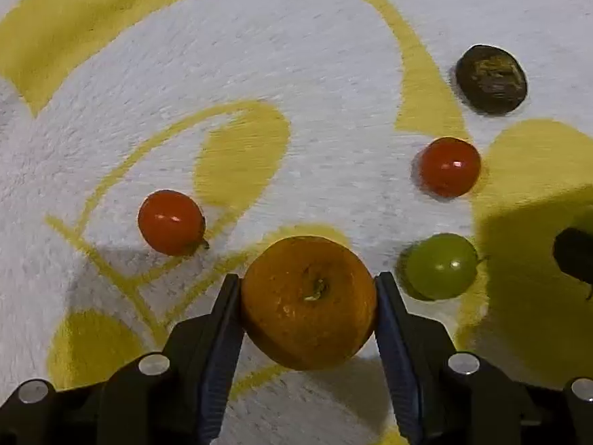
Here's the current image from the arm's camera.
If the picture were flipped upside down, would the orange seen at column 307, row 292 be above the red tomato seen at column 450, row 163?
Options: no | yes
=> yes
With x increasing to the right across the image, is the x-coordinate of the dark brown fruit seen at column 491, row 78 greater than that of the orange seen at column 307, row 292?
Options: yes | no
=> yes
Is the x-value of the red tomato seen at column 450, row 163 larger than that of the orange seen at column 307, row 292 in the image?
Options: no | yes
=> yes
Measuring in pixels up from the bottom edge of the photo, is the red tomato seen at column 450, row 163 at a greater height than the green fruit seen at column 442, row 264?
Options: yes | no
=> yes
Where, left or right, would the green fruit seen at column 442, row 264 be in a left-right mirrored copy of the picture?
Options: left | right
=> left
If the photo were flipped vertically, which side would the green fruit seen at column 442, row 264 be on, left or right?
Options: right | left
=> right
